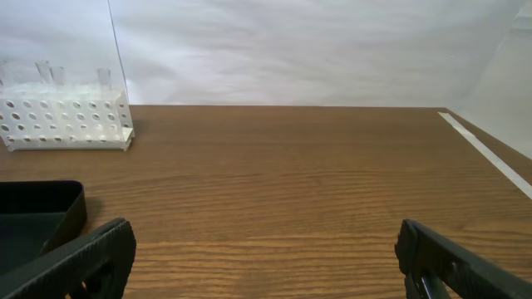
### The tray at (43, 210) is to the right of the end effector, true?
[A] Yes [B] No
B

### Find the depth of the tray at (43, 210).
[A] 6.4 inches [B] 12.6 inches [C] 24.9 inches [D] 49.3 inches
B

